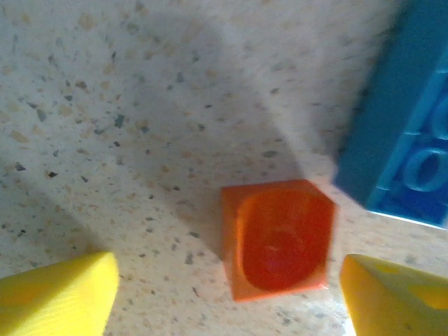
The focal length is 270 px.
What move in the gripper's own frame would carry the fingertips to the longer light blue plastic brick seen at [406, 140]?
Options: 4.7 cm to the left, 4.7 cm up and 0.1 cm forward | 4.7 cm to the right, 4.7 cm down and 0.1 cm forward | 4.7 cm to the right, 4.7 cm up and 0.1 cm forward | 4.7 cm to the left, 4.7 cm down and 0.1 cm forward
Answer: 4.7 cm to the right, 4.7 cm up and 0.1 cm forward
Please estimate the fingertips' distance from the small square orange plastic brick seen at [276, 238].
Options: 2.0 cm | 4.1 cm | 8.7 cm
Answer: 2.0 cm
